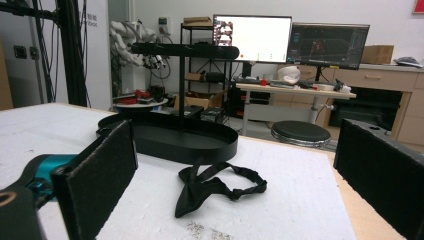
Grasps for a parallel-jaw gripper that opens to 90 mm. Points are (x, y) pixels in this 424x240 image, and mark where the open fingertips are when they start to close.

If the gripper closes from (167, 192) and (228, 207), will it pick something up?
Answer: Yes

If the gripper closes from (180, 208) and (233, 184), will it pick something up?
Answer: No

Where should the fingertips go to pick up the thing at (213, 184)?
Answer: [[179, 187], [242, 204]]

